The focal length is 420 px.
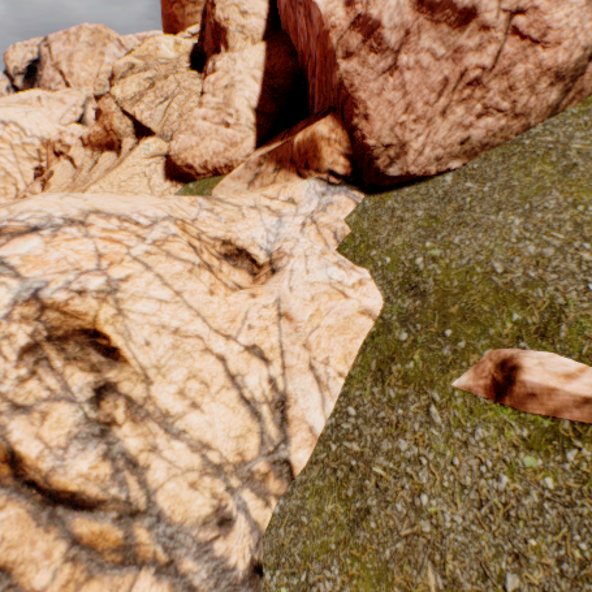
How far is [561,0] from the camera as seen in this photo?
451cm

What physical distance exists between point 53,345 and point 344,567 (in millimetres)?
2576

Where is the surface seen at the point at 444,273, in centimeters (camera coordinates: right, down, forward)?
(139, -20, 389)

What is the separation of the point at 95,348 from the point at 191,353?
2.34ft

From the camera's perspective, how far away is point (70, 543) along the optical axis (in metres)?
2.55

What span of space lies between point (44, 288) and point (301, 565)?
2.76 metres

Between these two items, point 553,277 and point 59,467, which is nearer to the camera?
point 59,467

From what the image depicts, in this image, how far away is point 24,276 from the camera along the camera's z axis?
3057mm

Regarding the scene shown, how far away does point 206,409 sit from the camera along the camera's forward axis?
327 centimetres

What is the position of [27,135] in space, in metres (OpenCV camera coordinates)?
(-24.66, -14.61, 39.96)

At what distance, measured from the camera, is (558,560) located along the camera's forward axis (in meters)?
2.40

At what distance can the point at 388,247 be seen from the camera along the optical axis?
4.48 metres

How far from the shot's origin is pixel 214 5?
793cm

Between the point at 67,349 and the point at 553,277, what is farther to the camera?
the point at 553,277

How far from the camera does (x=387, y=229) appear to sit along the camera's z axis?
183 inches

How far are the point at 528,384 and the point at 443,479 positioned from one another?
0.91 metres

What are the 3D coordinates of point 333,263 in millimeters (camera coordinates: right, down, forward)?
(407, -333, 4448)

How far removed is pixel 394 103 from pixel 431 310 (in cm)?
267

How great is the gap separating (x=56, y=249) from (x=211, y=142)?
4.05m

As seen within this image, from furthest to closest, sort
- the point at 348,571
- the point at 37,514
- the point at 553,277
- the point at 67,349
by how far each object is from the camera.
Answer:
1. the point at 553,277
2. the point at 67,349
3. the point at 348,571
4. the point at 37,514

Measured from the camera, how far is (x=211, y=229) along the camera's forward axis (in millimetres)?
4491

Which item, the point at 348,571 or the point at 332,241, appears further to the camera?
the point at 332,241

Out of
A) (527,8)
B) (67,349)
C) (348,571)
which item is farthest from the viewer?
(527,8)
